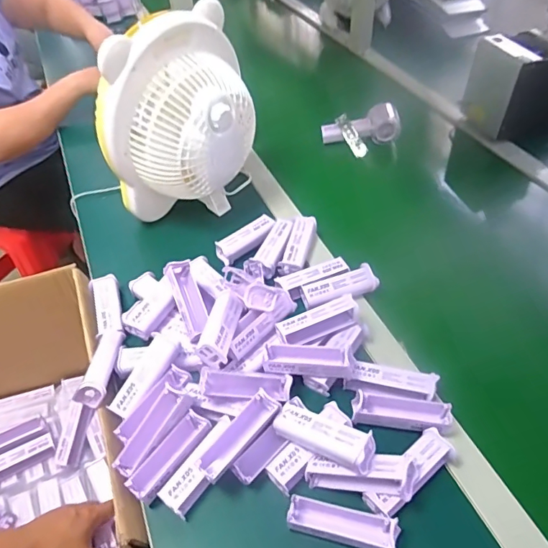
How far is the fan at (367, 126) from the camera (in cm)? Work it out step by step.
Endpoints: (323, 143), (399, 118)
Real size ≈ 15.3 cm
Size in pixels = √((399 - 323)² + (143 - 118)²) = 80 px
Focal length ≈ 470 px
Distance from the camera = focal length · real size / size in pixels = 470 · 15.3 / 80 = 89.9 cm
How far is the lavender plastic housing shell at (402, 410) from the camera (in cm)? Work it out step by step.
Endpoints: (351, 405), (452, 421)
Real size ≈ 10.9 cm
Size in pixels = √((452 - 351)² + (421 - 405)²) = 102 px
Distance from the camera = focal length · real size / size in pixels = 470 · 10.9 / 102 = 50.2 cm
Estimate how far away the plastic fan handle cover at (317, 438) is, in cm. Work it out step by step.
Endpoints: (274, 419), (373, 456)
Real size ≈ 10.4 cm
Size in pixels = √((373 - 274)² + (456 - 419)²) = 106 px
Distance from the camera = focal length · real size / size in pixels = 470 · 10.4 / 106 = 46.1 cm
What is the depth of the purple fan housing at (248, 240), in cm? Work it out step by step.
Endpoints: (216, 256), (274, 222)
Real size ≈ 10.0 cm
Size in pixels = √((274 - 216)² + (256 - 222)²) = 67 px
Distance from the camera = focal length · real size / size in pixels = 470 · 10.0 / 67 = 70.1 cm
